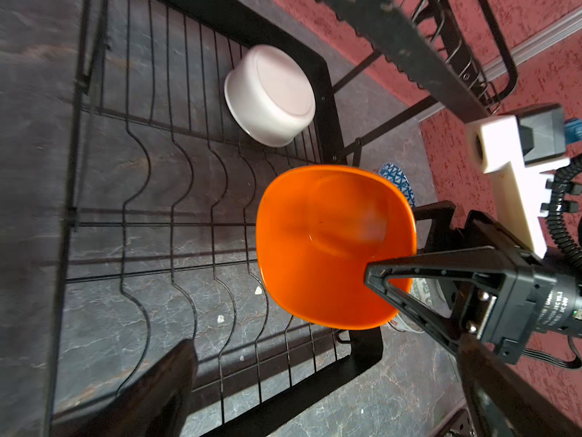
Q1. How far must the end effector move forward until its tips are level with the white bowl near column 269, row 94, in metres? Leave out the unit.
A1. 0.250

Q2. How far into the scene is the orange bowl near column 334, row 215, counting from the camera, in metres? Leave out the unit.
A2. 0.216

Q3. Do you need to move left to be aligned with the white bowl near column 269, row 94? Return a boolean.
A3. True

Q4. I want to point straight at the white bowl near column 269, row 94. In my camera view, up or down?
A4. up

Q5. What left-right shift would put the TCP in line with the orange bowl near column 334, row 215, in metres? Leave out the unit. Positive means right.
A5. 0.008

